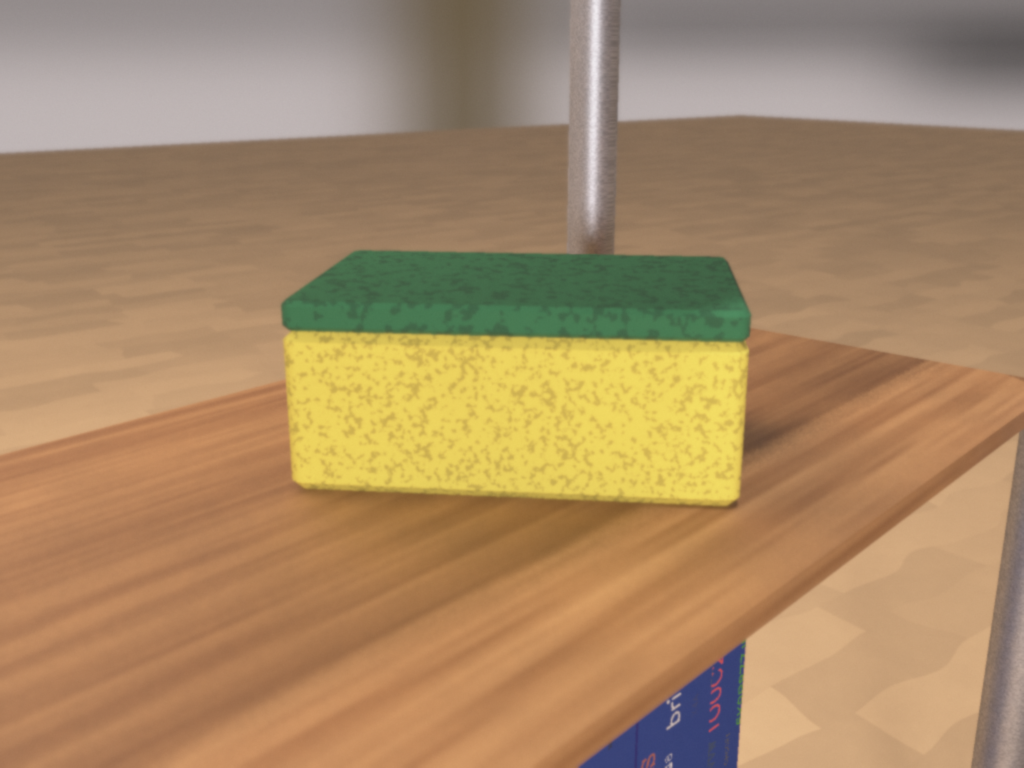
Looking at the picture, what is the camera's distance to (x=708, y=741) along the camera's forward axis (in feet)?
0.896

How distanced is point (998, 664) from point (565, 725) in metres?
0.215

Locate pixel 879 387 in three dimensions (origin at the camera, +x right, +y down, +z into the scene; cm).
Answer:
(9.7, 0.1, 28.5)

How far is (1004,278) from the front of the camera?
1.658 meters

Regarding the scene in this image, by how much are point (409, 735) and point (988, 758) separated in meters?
0.242

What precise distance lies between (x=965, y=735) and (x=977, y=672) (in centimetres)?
6.6

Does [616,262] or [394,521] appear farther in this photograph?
[616,262]

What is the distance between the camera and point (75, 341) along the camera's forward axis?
1303 mm

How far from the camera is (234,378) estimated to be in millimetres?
1153

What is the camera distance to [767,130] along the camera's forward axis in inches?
191.25

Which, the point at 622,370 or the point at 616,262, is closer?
the point at 622,370

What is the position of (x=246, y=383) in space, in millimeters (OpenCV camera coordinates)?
(-280, -1, 1136)

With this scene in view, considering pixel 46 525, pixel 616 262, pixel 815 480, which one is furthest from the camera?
pixel 616 262

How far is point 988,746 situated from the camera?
0.315m

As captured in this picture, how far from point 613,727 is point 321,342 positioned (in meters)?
0.096

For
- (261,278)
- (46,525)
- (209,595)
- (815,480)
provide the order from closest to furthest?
(209,595) → (46,525) → (815,480) → (261,278)

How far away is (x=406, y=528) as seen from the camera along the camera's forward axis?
7.90 inches

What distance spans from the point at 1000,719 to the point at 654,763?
12.0cm

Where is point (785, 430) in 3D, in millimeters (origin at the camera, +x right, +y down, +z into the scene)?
(64, 11, 252)

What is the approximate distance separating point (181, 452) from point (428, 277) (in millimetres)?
68

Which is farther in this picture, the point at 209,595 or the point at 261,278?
the point at 261,278

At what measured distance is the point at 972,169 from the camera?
10.543 ft

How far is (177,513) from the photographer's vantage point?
0.680 feet
